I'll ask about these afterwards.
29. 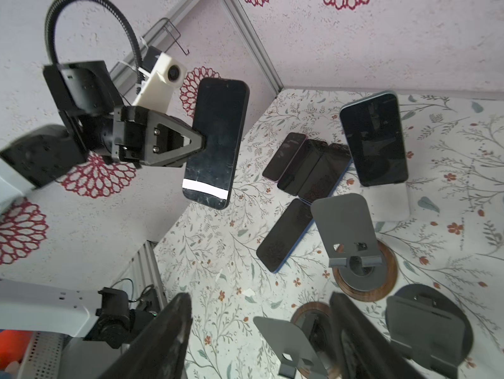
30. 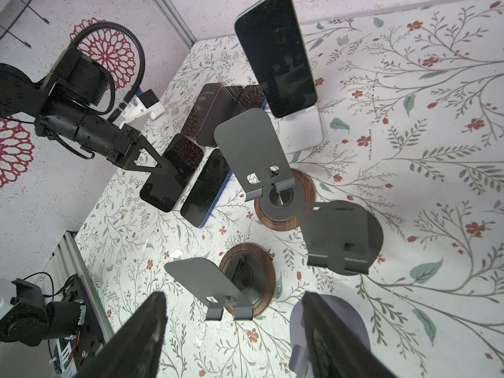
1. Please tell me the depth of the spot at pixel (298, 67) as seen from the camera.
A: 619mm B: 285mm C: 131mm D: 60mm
B
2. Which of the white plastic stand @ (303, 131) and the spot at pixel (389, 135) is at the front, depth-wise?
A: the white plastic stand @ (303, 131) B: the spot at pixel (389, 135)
B
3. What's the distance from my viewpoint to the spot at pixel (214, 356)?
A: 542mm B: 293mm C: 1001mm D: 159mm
B
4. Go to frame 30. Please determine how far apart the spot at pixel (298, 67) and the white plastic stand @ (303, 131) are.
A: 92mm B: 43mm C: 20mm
A
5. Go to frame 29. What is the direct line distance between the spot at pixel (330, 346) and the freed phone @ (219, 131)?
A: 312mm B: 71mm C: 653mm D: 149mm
A
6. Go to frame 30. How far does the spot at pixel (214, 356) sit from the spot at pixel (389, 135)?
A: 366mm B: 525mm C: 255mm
A
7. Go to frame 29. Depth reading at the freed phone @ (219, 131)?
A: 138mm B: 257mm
B
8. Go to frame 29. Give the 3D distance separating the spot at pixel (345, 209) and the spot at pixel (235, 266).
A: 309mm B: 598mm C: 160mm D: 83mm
A
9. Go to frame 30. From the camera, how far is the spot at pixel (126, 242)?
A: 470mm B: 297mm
A
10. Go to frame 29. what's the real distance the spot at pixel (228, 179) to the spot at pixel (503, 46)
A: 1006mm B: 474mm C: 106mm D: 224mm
B
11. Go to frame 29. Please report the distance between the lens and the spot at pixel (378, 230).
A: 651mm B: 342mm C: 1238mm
B
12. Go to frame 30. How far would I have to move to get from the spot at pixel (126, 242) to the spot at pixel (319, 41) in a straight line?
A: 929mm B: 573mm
B
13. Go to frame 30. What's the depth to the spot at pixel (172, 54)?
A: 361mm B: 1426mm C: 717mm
C
